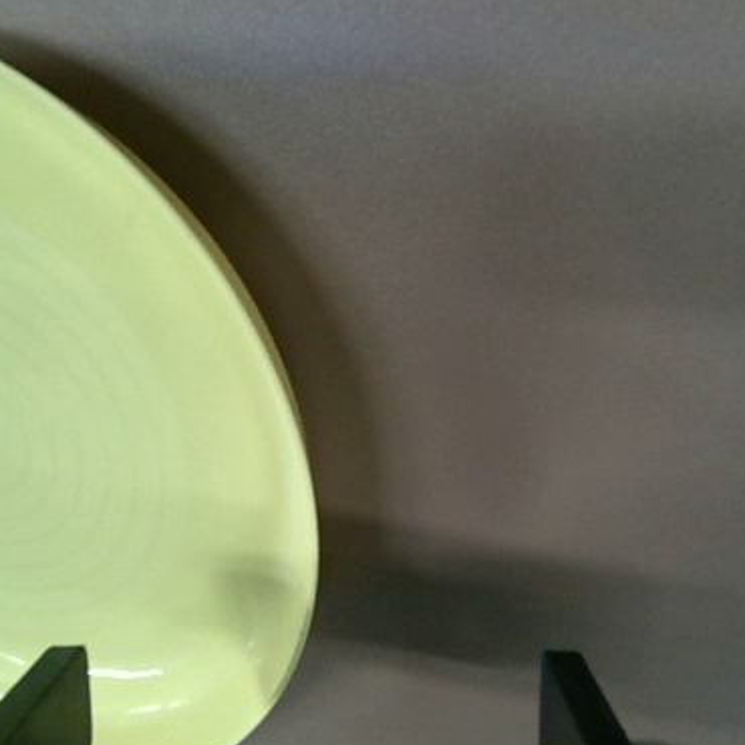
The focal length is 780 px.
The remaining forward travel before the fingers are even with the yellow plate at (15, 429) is 1.6 cm.
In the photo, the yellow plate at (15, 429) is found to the left of the gripper.
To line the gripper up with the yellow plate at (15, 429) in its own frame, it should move 7.0 cm to the left and 4.9 cm up.
